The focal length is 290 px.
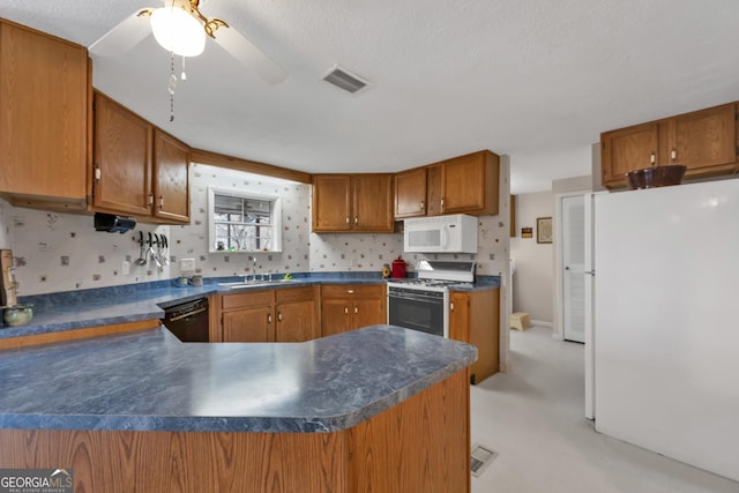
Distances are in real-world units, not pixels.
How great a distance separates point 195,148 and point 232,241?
1.17 metres

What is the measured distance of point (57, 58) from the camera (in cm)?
149

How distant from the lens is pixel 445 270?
3645 millimetres

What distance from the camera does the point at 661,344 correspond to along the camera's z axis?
1.81 metres

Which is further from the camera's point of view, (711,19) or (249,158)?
(249,158)

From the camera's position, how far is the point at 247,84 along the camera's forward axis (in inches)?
72.2

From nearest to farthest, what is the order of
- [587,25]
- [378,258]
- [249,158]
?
[587,25]
[249,158]
[378,258]

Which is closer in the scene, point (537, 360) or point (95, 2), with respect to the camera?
point (95, 2)

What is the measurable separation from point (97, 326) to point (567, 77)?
294 cm

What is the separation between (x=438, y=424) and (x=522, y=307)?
4942 millimetres

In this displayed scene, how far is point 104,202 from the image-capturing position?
1.83 m

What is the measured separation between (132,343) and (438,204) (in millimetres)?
3014

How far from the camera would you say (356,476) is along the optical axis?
28.0 inches

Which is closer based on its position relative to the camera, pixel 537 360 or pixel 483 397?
pixel 483 397

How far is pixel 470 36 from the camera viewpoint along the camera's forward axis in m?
1.43

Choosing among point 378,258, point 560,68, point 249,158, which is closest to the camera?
point 560,68

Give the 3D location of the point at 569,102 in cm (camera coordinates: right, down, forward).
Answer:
(140, -101, 206)

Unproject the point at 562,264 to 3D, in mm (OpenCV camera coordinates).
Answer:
(2796, 267, 4262)

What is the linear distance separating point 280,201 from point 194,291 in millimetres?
1703

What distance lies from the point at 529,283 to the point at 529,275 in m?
0.14

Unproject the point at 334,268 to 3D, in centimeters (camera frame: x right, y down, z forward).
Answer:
(-51, 32, 426)

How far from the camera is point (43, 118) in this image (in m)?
1.48

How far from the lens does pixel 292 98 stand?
1999mm
